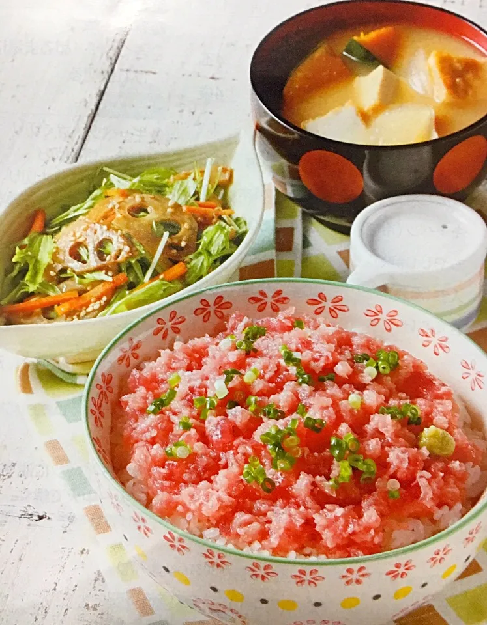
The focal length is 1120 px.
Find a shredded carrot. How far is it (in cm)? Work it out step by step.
Pixel: (92, 295)
Endpoints: (57, 313), (127, 278)
Apparent size = √((127 - 57)² + (313 - 278)²) = 78 px
True size ≈ 3.6 cm
Depth = focal length · true size / apparent size = 1120 · 3.6 / 78 = 51.7 cm
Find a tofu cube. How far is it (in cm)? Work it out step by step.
Pixel: (403, 125)
Endpoints: (370, 132), (434, 118)
Apparent size = √((434 - 370)² + (132 - 118)²) = 66 px
True size ≈ 2.9 cm
Depth = focal length · true size / apparent size = 1120 · 2.9 / 66 = 49.2 cm
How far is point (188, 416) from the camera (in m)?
0.41
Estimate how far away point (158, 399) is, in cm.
41.4
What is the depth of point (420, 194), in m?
0.51
